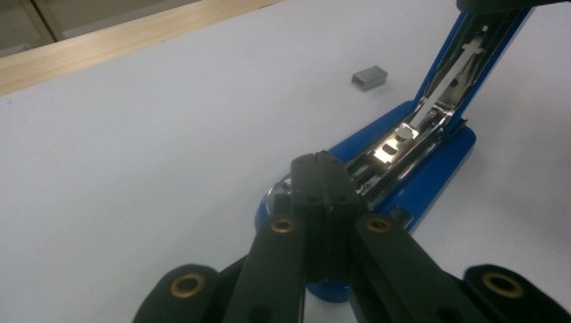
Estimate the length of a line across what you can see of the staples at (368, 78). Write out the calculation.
True span ≈ 2.6 cm
Edges: (354, 84), (386, 71)
Apparent span = sqrt((386 - 354)^2 + (84 - 71)^2) = 35 px
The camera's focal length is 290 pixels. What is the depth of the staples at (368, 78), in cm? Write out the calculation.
Distance from the camera = focal length * true span / apparent span = 290 * 2.6 / 35 = 21.5 cm
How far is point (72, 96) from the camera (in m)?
0.191
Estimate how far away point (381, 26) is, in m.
0.278
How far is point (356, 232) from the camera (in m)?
0.072
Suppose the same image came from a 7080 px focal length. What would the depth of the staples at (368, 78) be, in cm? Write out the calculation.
Distance from the camera = focal length * true span / apparent span = 7080 * 2.6 / 35 = 525.9 cm
